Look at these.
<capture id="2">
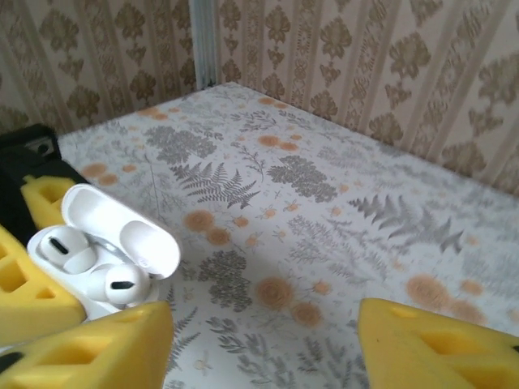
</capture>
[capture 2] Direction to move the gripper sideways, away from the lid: right.
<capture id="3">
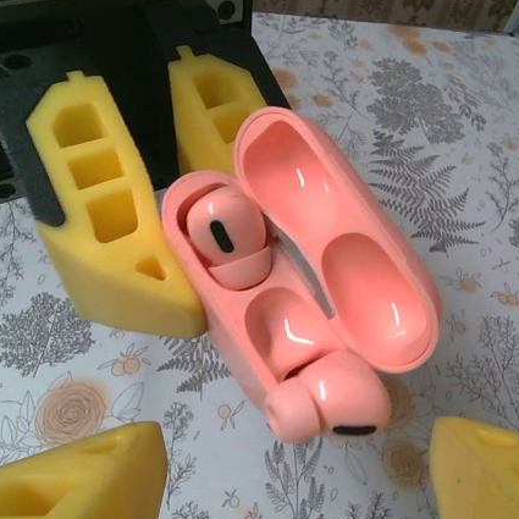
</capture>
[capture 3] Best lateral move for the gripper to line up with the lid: right.
